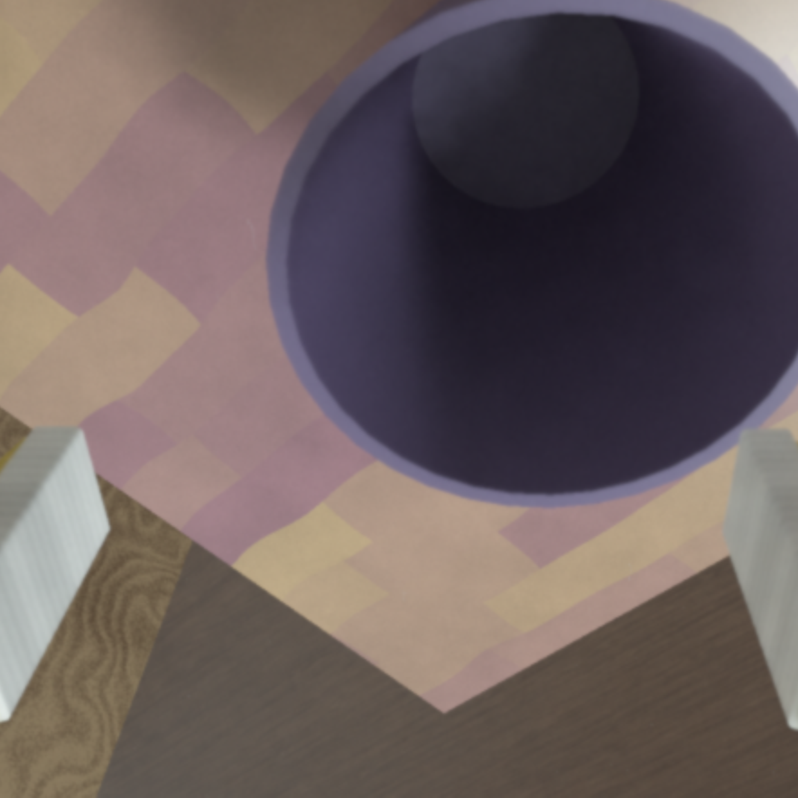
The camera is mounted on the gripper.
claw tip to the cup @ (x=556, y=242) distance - 3.8 inches.
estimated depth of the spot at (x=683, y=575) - 12.0 inches.
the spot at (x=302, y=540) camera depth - 11.8 inches.
